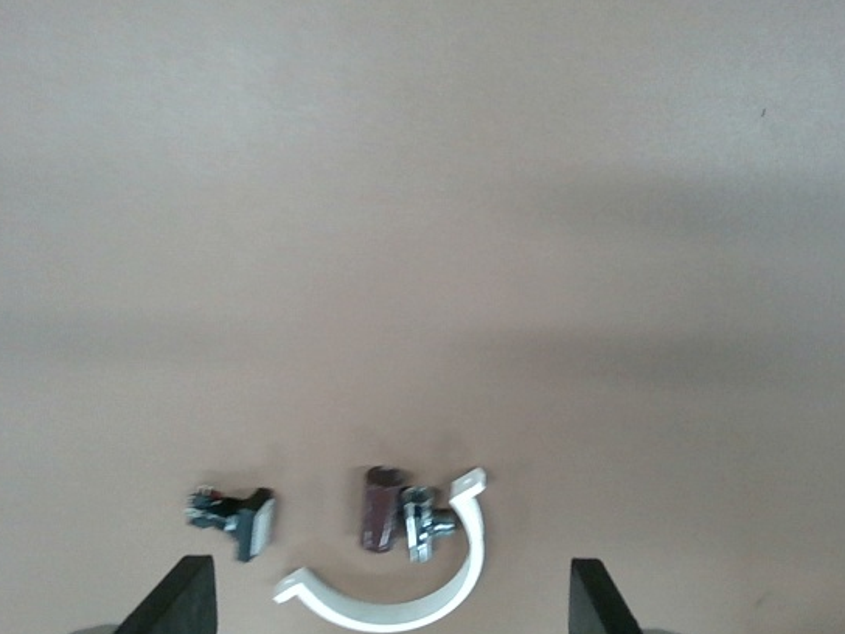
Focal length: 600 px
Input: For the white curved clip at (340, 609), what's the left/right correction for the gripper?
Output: left: 2.5 in
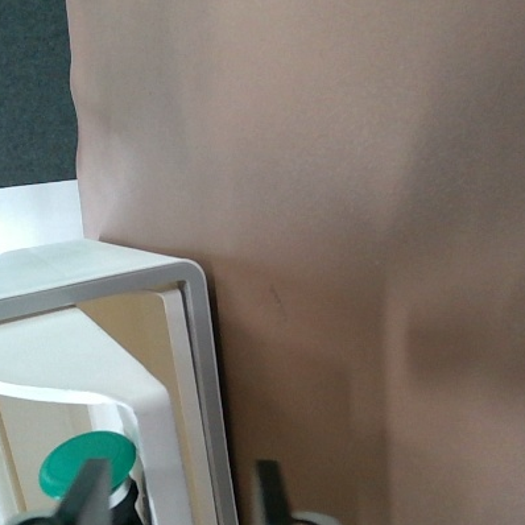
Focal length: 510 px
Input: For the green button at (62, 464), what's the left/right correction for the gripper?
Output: left: 1.9 in
